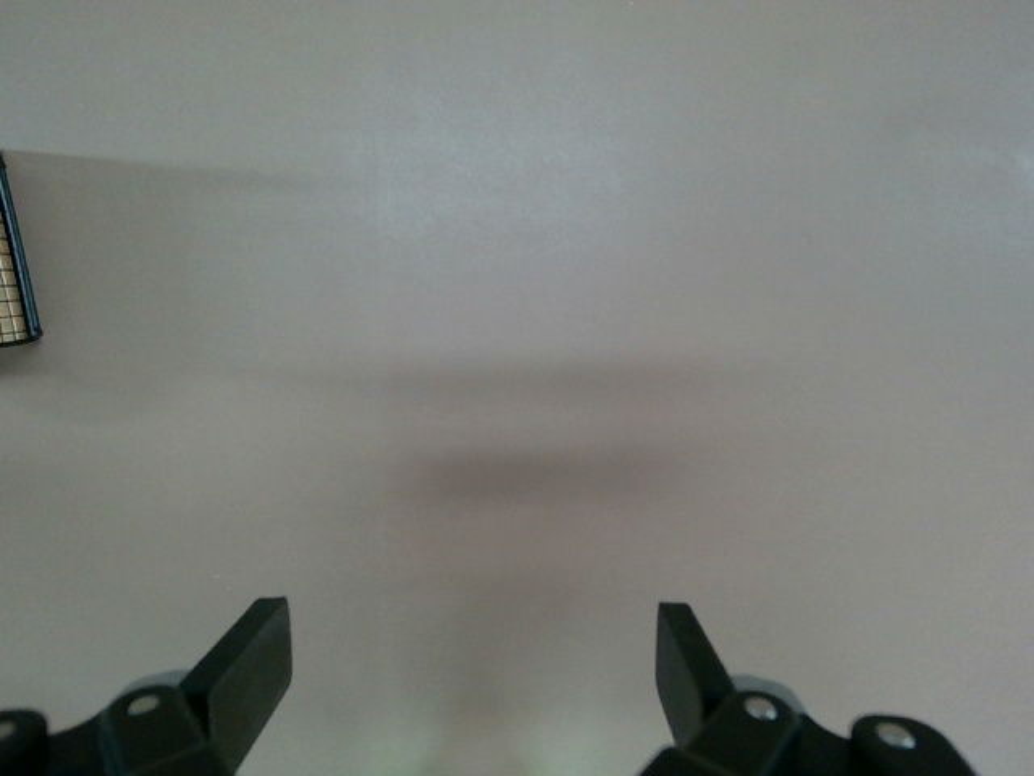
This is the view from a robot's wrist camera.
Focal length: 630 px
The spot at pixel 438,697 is 0 in above the table.
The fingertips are 16 in off the table.
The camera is 21 in above the table.
